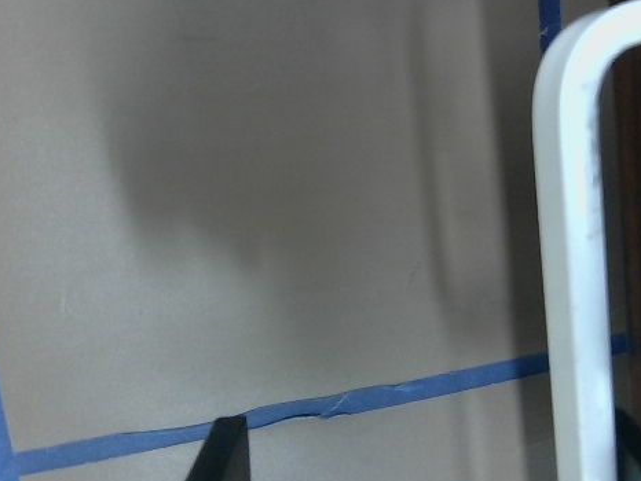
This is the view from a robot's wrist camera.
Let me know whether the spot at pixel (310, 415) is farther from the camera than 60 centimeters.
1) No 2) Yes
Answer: 1) No
